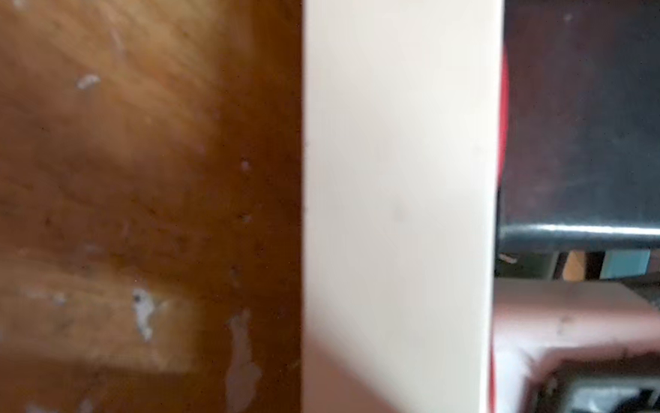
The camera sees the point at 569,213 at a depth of 89 mm.
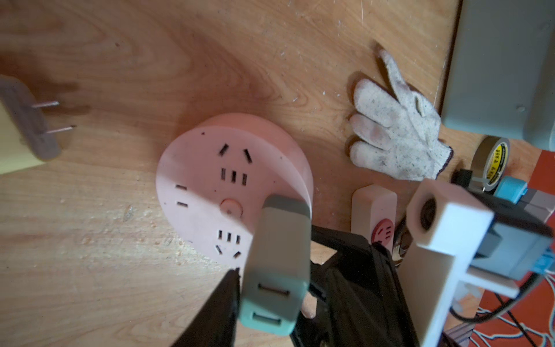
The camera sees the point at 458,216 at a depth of 94 mm.
